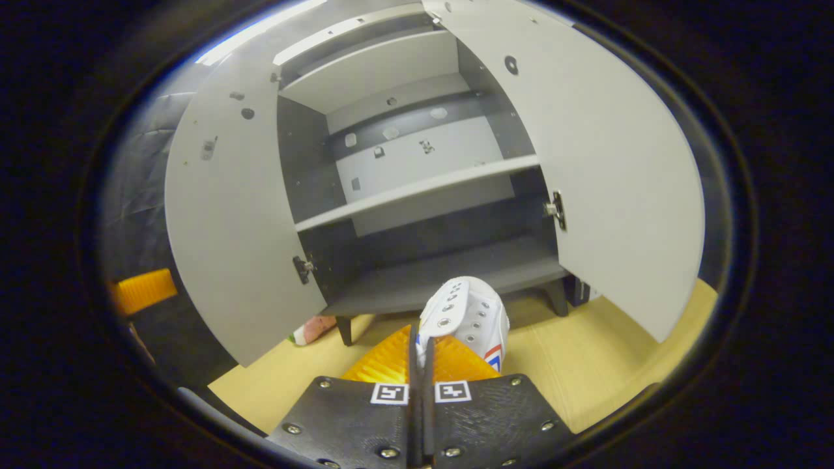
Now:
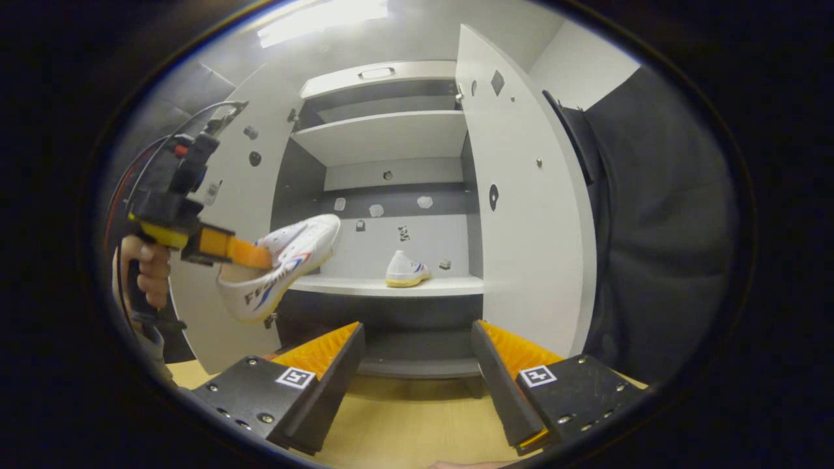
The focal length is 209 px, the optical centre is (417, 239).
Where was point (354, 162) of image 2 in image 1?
[351, 101]
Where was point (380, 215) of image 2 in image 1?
[396, 136]
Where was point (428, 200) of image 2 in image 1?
[441, 110]
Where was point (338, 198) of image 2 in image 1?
[347, 135]
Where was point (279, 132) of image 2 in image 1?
[266, 91]
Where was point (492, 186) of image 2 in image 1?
[506, 57]
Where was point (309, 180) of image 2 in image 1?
[312, 127]
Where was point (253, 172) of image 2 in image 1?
[250, 124]
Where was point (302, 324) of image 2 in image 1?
[345, 270]
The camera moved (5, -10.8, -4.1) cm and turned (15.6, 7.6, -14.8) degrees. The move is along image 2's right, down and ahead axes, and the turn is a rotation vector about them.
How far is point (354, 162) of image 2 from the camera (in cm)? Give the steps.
Match in image 1: (351, 101)
Lens distortion: too large to triangulate
Depth by eye ≈ 68.8 cm
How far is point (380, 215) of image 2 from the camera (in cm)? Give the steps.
Match in image 1: (396, 136)
Lens distortion: too large to triangulate
Depth by eye ≈ 67.8 cm
